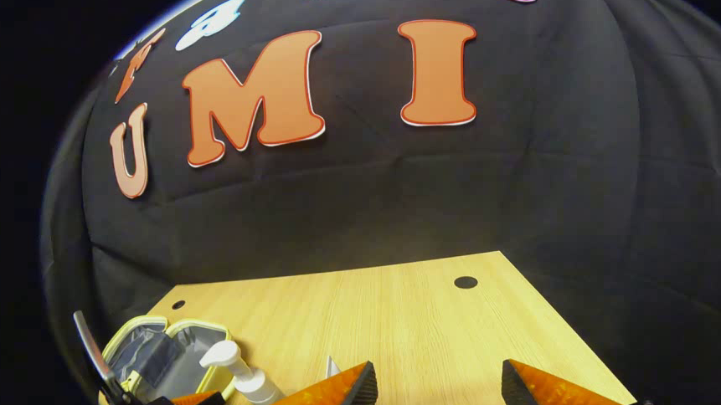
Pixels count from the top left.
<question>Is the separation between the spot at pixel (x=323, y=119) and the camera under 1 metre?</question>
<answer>Yes.</answer>
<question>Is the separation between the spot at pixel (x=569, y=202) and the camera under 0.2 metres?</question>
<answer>No.</answer>
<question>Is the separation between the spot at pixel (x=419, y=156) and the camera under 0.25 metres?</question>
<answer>No.</answer>
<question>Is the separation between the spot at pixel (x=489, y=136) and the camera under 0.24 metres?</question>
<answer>No.</answer>
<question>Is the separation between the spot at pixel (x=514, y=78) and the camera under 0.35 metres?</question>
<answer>No.</answer>
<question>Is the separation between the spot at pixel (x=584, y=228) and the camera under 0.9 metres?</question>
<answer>Yes.</answer>
